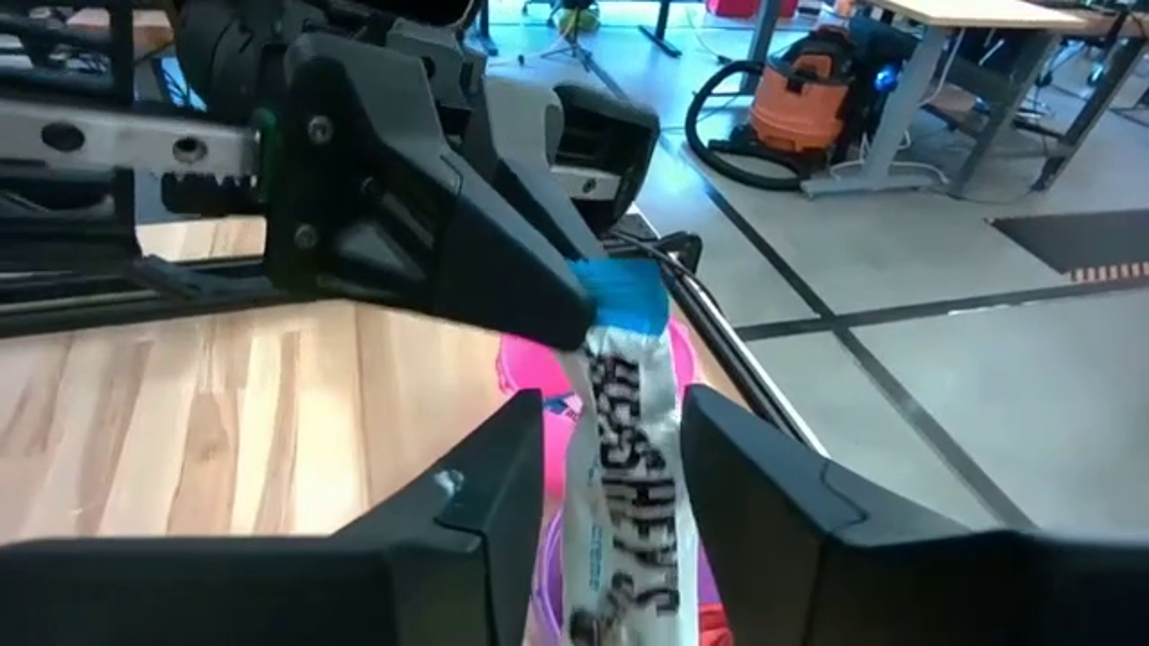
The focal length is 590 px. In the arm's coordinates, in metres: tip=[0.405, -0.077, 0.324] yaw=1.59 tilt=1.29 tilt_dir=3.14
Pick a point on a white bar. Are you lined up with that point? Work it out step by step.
White bar: at (627, 485)
Spot straight below the gripper: (627, 420)
Error right in the image ~ 0.002 m
Error up in the image ~ -0.006 m
Image right, in the arm's axes = (cos(yaw), sin(yaw)) = (cos(1.59), sin(1.59)) = (-0.019, 1.000)
Image up, in the arm's axes = (-sin(yaw), cos(yaw)) = (-1.000, -0.019)
Move = error right * image right + error up * image up = 0.002 * (-0.019, 1.000) + (-0.006) * (-1.000, -0.019) = (0.006, 0.002) m
Target = tip + move = (0.405, -0.077) + (0.006, 0.002) = (0.411, -0.075) m
Length of the move = sqrt(0.006**2 + 0.002**2) = 0.006 m
Lined up (within 0.02 m)? 0.006 < 0.02, so yes
